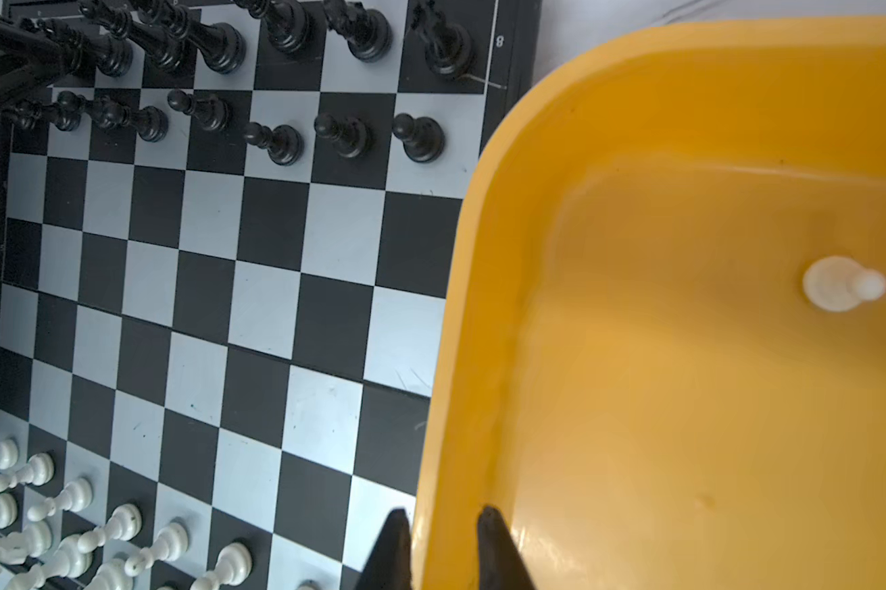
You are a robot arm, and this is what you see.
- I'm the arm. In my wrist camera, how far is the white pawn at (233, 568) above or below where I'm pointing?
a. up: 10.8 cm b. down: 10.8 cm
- b
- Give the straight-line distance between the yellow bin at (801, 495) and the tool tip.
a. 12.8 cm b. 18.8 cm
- a
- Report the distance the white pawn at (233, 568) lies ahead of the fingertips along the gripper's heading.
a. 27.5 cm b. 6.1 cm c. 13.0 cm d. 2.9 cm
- b
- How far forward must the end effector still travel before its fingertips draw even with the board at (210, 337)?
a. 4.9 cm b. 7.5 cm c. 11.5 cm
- c
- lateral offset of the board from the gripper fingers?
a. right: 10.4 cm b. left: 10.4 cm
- b
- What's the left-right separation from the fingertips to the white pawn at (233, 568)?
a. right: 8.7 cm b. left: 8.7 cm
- b
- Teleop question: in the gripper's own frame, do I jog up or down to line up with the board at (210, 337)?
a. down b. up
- a
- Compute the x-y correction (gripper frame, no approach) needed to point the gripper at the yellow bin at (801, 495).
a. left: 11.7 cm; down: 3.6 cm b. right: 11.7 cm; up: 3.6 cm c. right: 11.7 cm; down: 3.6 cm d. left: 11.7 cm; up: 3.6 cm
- c
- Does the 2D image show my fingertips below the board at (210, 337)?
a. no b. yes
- b
